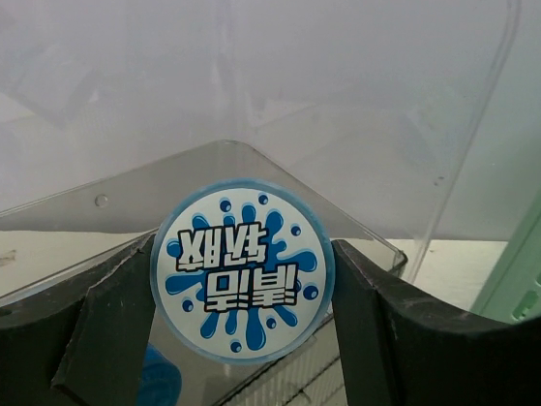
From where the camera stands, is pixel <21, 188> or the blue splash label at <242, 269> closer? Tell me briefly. Should be the blue splash label at <242, 269>.
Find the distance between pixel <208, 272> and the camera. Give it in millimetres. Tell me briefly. Roughly 128mm from the viewpoint.
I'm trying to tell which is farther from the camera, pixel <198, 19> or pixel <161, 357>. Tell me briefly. pixel <198, 19>
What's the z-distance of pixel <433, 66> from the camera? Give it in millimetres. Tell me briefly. It's roughly 373mm from the lens.
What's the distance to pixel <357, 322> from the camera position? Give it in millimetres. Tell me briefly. Close to 104mm.
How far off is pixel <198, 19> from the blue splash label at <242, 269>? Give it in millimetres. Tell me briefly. Somewhere around 286mm.
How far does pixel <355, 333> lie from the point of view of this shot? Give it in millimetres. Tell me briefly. 107mm from the camera.
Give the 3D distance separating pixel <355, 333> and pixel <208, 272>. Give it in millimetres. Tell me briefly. Best guess: 51mm.
